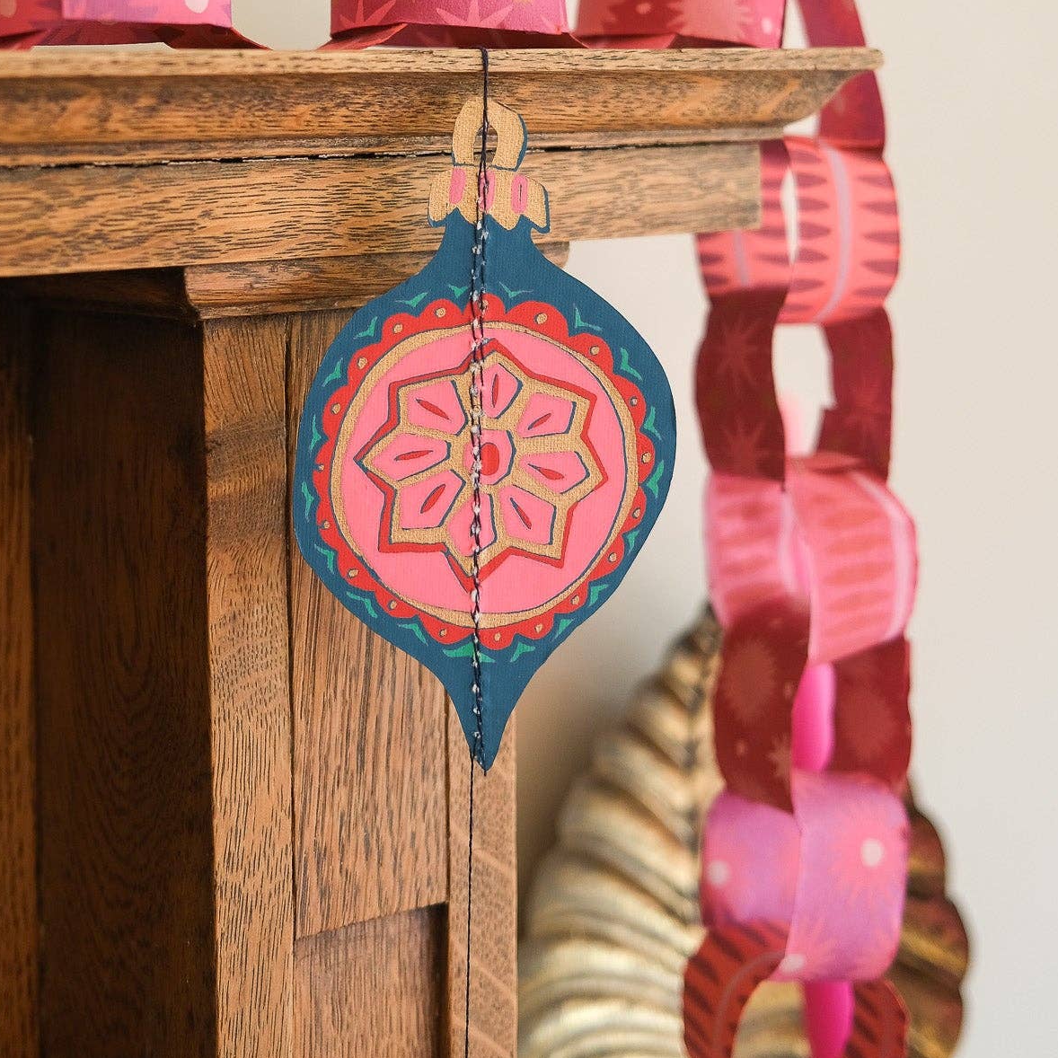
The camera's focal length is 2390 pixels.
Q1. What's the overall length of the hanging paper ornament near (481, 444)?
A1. 5.0 in

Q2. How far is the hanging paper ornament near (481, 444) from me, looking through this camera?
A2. 18.3 in

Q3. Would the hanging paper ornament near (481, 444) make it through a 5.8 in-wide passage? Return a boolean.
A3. true

